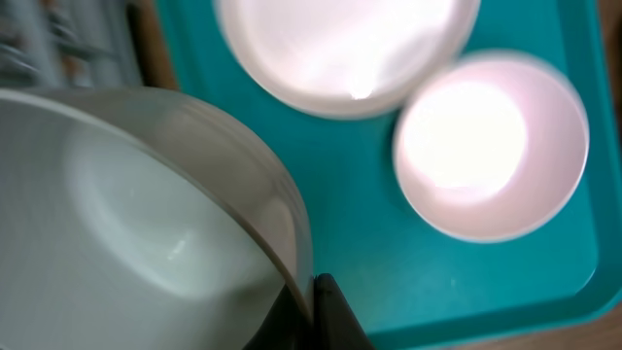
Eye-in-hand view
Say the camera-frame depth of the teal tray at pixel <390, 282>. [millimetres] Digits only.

269

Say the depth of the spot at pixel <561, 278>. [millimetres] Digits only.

256

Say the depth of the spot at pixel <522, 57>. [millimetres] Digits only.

233

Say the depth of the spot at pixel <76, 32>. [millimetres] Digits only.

198

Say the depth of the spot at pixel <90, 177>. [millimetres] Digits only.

116

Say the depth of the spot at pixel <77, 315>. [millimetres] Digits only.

115

